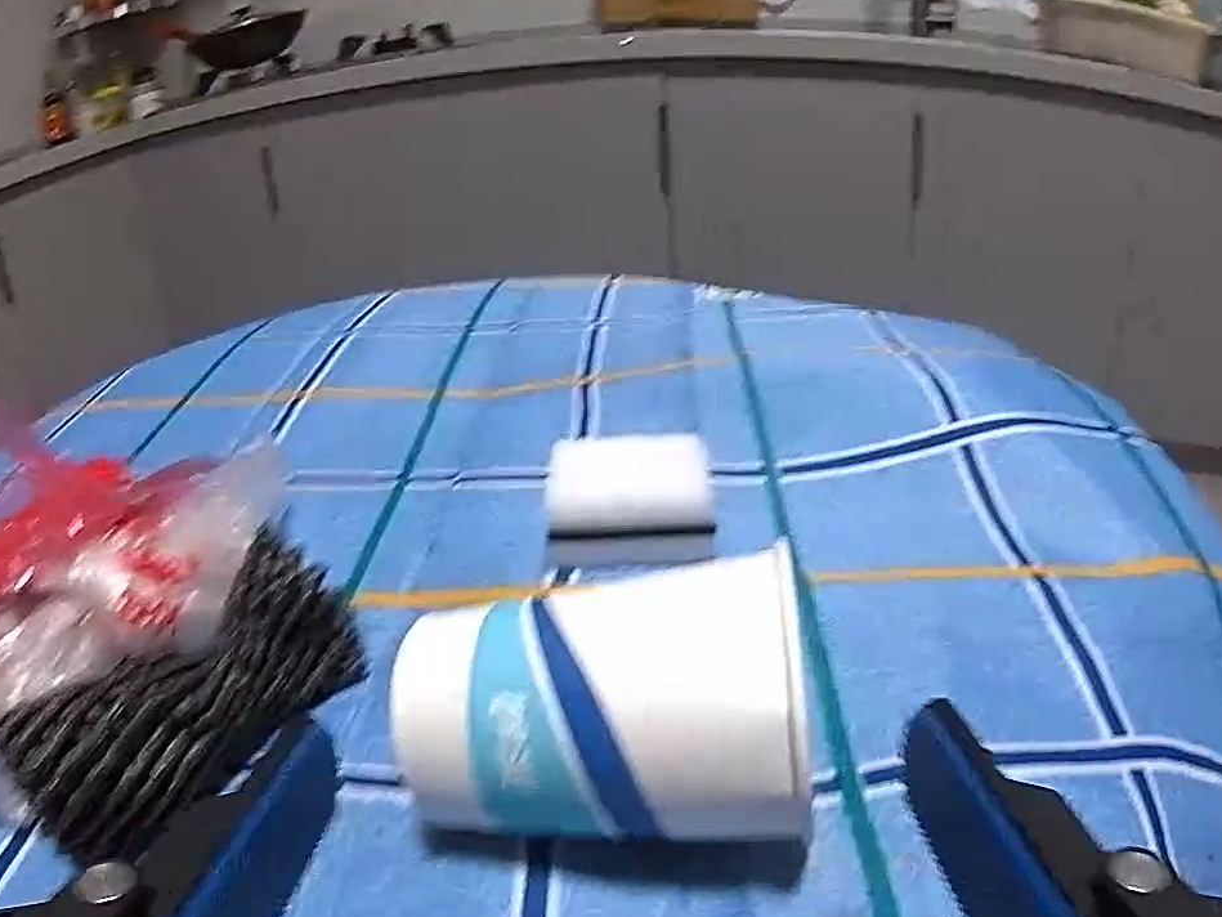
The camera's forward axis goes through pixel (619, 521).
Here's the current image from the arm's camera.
Input: Estimate the camera-relative 3D coordinates of the white paper cup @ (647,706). Units: centimeters. Axes: x right, y down, z forward.
Output: (0.7, 3.8, 14.6)
